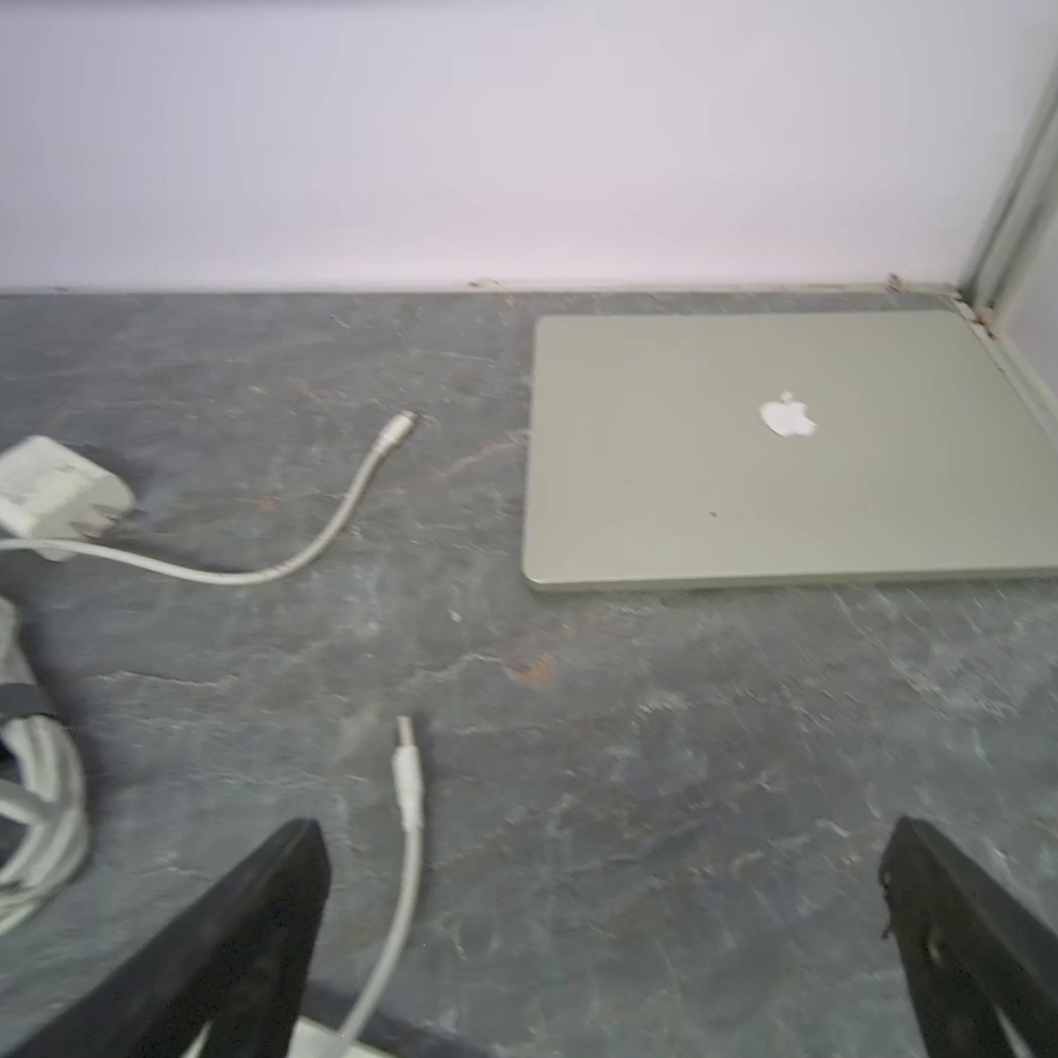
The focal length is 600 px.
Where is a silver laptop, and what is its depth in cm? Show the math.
Pixel: (747, 447)
Edges: (528, 453), (1049, 444)
Span in the image = √((1049 - 528)² + (453 - 444)²) = 521 px
Real span ≈ 30.1 cm
Depth = focal length · real span / span in the image = 600 · 30.1 / 521 = 34.7 cm
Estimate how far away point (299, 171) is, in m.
0.43
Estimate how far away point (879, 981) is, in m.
0.20
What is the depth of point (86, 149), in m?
0.42
